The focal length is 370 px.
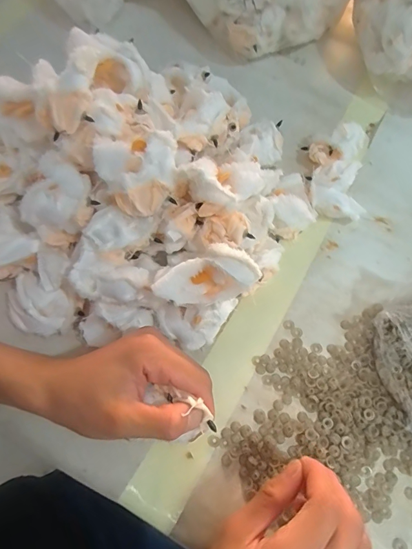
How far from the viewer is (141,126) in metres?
0.31

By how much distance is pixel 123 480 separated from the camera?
0.29m

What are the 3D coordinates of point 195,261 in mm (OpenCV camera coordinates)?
(-8, -10, 283)

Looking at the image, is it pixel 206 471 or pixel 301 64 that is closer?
pixel 206 471

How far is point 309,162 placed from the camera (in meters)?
0.41

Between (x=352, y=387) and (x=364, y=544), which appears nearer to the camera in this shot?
(x=364, y=544)

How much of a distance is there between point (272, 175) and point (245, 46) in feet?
0.65

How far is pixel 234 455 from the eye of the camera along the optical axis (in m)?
0.30

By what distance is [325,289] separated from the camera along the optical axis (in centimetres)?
36.0

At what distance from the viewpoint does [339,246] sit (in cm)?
37.9

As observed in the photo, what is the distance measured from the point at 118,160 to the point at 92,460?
0.787 feet

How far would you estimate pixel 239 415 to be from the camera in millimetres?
313

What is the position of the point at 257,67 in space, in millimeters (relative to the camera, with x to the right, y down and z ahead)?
(65, -257, 454)

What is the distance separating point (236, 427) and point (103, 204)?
219mm

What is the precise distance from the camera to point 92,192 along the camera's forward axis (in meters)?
0.30

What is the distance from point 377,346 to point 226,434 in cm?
15.6

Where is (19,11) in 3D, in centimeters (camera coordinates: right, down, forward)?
(-24.3, -34.2, 47.9)

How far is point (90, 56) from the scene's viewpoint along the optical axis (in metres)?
0.28

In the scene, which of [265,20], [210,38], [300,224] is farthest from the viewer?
[210,38]

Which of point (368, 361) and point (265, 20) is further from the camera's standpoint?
point (265, 20)

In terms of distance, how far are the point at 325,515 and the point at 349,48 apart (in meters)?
0.54

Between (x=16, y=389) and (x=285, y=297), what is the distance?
0.24 m

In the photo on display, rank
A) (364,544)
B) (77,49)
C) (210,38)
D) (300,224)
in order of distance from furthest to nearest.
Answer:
(210,38)
(300,224)
(77,49)
(364,544)
